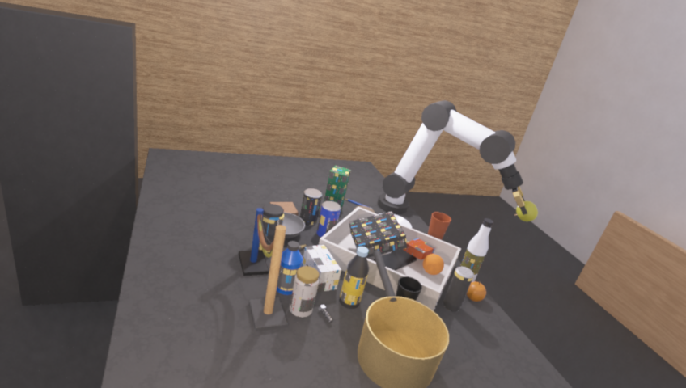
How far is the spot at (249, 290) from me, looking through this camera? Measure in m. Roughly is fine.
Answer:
1.2 metres
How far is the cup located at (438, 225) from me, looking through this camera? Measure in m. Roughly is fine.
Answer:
1.5 metres
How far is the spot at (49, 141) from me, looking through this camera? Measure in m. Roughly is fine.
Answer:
1.7 metres
